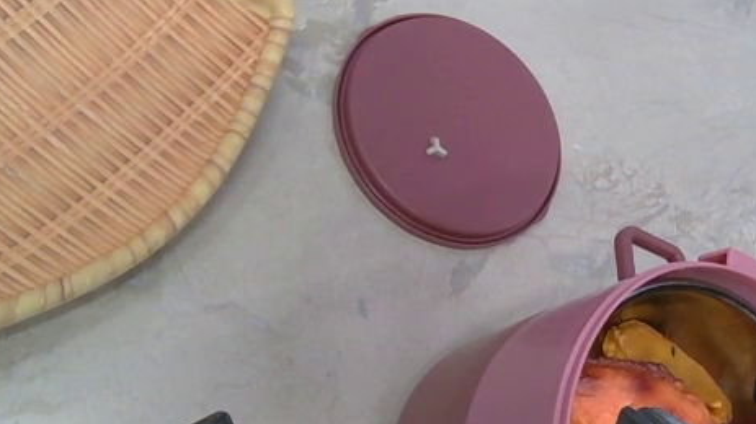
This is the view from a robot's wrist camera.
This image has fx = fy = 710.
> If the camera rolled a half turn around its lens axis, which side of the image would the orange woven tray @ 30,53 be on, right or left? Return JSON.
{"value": "right"}
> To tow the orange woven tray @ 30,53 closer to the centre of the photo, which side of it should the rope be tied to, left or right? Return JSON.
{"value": "right"}
